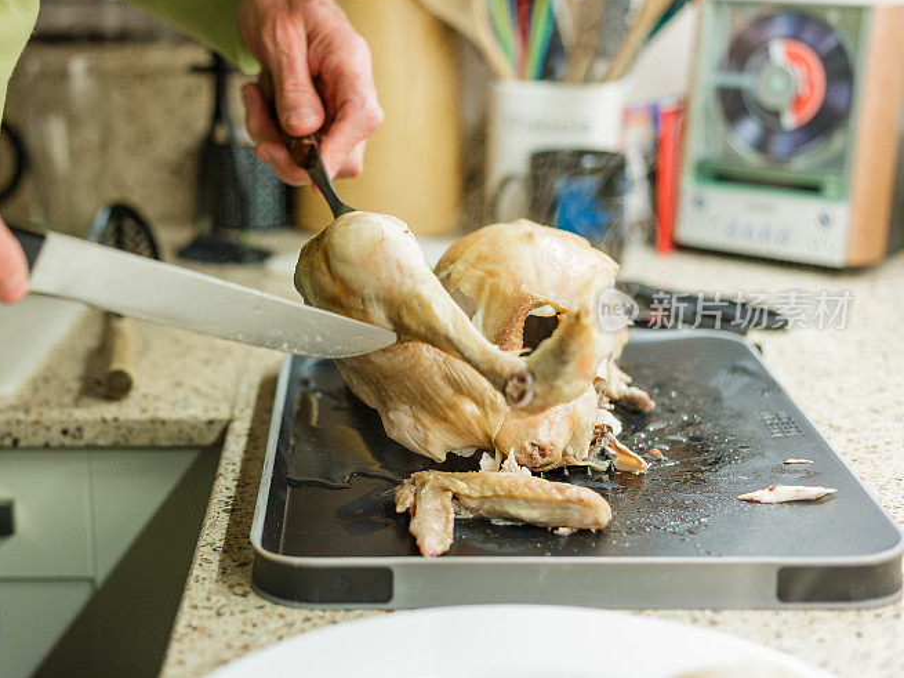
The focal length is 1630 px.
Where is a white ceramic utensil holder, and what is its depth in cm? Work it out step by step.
Location: (548, 123)
Edges: (487, 144), (624, 98)
Size in pixels = √((624 - 487)² + (144 - 98)²) = 145 px
Physical size ≈ 11.4 cm
Distance from the camera = focal length · physical size / size in pixels = 1630 · 11.4 / 145 = 128.2 cm
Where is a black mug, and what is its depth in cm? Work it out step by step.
Location: (570, 195)
Edges: (503, 182), (623, 205)
Size in pixels = √((623 - 503)² + (205 - 182)²) = 122 px
Physical size ≈ 9.2 cm
Distance from the camera = focal length · physical size / size in pixels = 1630 · 9.2 / 122 = 122.9 cm
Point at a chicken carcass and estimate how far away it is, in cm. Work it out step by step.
Location: (480, 361)
Edges: (348, 214), (607, 518)
Size in pixels = √((607 - 348)² + (518 - 214)²) = 399 px
Physical size ≈ 22.2 cm
Distance from the camera = focal length · physical size / size in pixels = 1630 · 22.2 / 399 = 90.7 cm
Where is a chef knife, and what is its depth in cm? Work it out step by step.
Location: (188, 300)
Edges: (14, 234), (389, 344)
Size in pixels = √((389 - 14)² + (344 - 234)²) = 391 px
Physical size ≈ 19.8 cm
Distance from the camera = focal length · physical size / size in pixels = 1630 · 19.8 / 391 = 82.5 cm
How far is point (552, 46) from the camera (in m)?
1.296
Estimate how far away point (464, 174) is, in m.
1.401
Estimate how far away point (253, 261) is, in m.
1.299
